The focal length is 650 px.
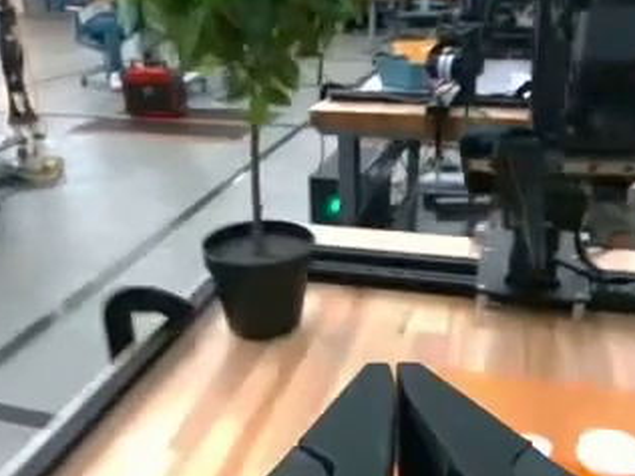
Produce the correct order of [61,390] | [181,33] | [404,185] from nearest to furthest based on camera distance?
1. [181,33]
2. [61,390]
3. [404,185]

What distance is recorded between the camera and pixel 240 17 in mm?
563

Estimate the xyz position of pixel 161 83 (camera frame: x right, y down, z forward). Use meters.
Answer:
(-1.262, -1.253, 5.459)

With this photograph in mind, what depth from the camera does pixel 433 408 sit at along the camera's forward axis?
0.084 meters

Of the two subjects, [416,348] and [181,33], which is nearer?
[181,33]

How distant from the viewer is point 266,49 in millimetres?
599

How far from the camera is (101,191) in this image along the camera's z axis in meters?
4.126

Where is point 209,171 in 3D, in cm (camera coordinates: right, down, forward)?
(-70.7, -43.3, 440.0)

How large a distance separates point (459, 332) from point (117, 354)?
384 millimetres

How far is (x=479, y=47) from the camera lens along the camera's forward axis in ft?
5.884

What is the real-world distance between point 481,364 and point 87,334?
2.142 m

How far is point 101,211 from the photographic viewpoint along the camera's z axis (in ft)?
12.386

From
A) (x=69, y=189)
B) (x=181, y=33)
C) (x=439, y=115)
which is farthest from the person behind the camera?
(x=69, y=189)

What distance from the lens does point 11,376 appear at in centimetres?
226.2

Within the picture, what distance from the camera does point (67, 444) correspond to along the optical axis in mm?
547

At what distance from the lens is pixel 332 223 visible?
229.9 cm

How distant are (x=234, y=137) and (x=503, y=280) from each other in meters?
4.597

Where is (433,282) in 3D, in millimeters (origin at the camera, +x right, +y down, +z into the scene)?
(144, 55, 799)

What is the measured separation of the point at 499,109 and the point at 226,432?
1.461 m

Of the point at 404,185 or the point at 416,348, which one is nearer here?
the point at 416,348

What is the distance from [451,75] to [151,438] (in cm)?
140.1

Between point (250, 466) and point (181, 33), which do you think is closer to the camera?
point (250, 466)

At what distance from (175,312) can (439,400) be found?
2.199ft
